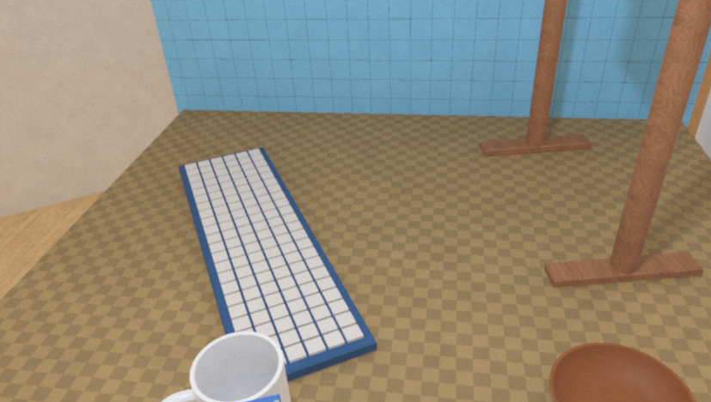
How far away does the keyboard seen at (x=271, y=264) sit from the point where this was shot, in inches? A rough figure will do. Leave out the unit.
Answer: 25
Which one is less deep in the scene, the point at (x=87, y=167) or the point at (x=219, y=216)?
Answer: point at (x=219, y=216)
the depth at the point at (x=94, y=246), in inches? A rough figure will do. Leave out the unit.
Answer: 27
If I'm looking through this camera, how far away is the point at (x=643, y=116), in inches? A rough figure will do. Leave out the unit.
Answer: 36
